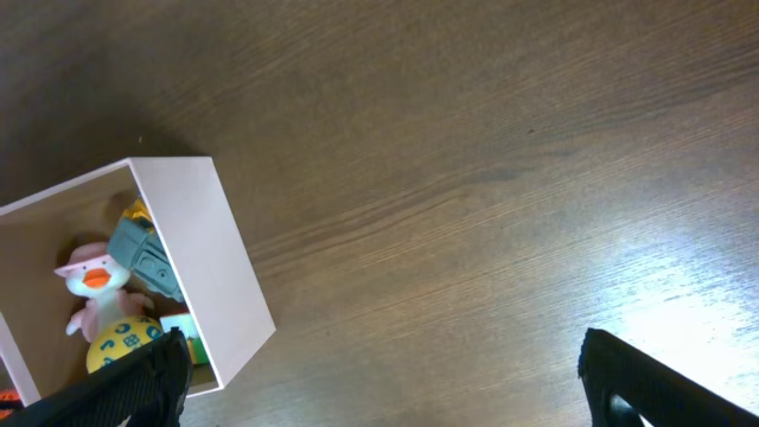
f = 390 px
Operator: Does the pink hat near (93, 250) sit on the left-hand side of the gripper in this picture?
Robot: Yes
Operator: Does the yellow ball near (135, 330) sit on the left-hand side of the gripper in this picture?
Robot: Yes
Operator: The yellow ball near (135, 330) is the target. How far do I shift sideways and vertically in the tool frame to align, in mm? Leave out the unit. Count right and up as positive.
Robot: [-212, -163]
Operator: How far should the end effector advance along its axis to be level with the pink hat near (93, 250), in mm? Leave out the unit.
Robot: 244
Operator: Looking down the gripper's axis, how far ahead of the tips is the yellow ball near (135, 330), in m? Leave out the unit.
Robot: 0.189
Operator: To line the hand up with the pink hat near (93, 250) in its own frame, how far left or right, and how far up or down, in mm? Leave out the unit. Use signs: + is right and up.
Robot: [-274, -115]
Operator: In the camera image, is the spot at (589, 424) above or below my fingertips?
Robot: Below
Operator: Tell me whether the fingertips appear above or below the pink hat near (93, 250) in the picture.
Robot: Below
